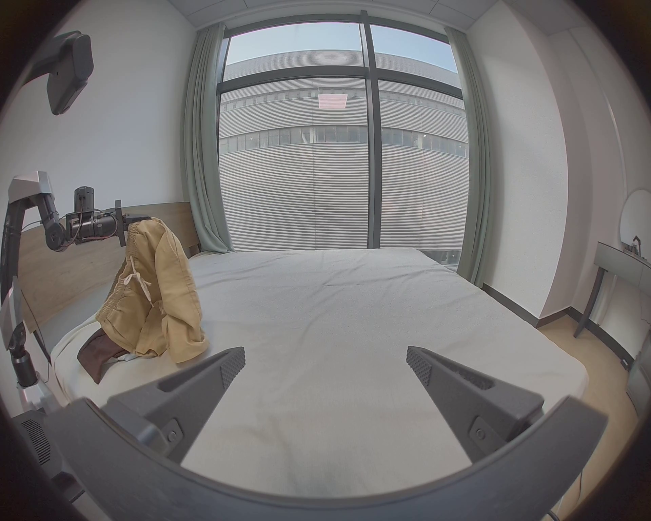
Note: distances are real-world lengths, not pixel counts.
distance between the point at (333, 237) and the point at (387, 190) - 62.0 centimetres
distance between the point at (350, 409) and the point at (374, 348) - 18.4 centimetres
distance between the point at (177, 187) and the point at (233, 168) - 52.6 centimetres
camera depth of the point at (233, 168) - 133.9 centimetres
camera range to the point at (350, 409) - 27.9 centimetres
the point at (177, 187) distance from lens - 117.5 centimetres
